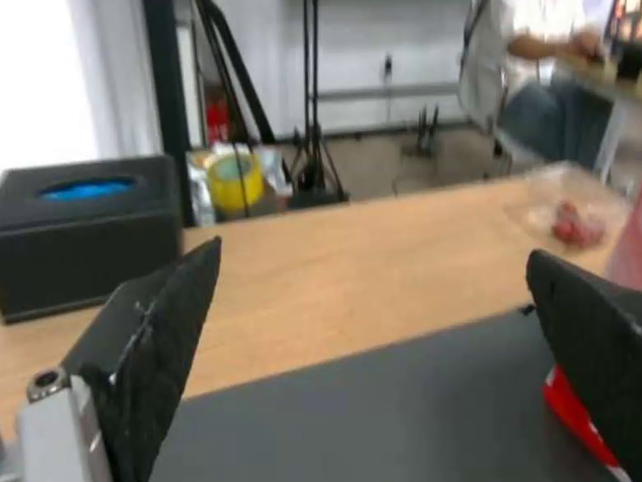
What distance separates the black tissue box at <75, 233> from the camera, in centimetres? 45.0 centimetres.
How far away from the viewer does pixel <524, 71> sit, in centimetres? 184.0 centimetres.
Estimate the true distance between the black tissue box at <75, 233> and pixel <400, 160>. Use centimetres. 255.8 centimetres.
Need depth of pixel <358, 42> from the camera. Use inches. 111.1 inches.
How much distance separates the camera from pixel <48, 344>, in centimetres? 45.2 centimetres.
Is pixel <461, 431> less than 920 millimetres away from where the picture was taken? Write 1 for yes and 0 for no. 1
